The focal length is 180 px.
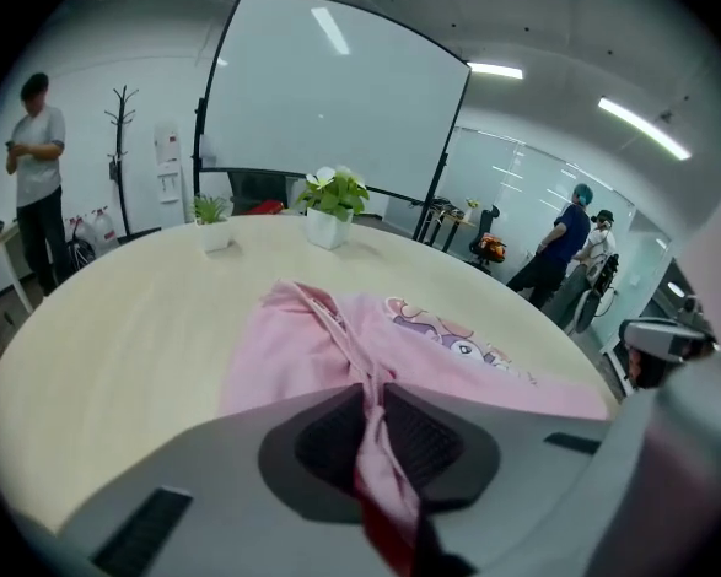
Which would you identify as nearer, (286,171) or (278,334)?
(278,334)

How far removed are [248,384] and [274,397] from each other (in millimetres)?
23

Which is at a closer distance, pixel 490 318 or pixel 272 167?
pixel 490 318

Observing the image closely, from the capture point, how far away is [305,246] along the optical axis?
32.9cm

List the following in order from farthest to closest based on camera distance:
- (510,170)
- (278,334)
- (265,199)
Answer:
1. (510,170)
2. (265,199)
3. (278,334)

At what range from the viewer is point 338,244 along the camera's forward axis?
0.353 m

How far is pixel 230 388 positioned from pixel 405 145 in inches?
43.20

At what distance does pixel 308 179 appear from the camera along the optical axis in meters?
0.274

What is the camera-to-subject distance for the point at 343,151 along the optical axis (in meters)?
0.749

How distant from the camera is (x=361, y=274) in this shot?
287 millimetres

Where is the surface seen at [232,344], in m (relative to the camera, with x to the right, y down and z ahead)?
(-0.108, 0.046, 0.136)

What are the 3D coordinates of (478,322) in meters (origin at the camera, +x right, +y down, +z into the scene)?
(0.180, 0.052, 0.250)

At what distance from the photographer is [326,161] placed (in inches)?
29.83

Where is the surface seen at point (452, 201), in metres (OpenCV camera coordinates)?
(1.680, -1.614, 3.005)

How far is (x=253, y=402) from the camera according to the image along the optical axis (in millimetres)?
112

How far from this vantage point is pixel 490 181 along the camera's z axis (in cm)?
244.3

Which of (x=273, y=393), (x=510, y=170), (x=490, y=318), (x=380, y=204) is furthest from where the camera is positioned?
(x=380, y=204)

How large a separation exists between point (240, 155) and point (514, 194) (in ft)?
11.546

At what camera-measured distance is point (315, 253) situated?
31.4 centimetres

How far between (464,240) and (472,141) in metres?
1.815

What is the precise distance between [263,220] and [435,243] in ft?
10.486

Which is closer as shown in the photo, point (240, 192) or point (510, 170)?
point (240, 192)

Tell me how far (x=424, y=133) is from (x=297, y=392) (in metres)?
1.152
